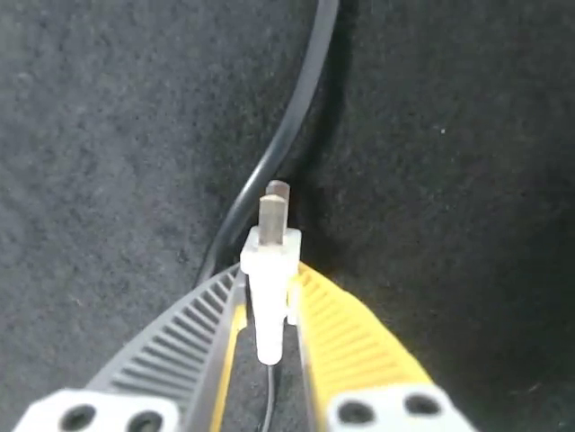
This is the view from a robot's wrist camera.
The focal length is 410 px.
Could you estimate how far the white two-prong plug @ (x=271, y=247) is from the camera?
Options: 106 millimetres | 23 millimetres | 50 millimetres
106 millimetres
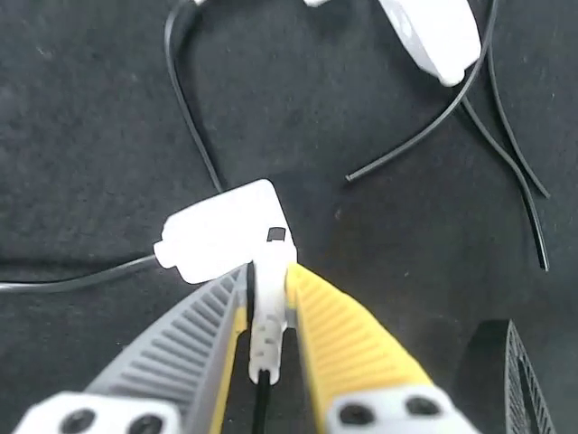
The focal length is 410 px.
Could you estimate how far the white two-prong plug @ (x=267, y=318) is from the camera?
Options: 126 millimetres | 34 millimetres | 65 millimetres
126 millimetres
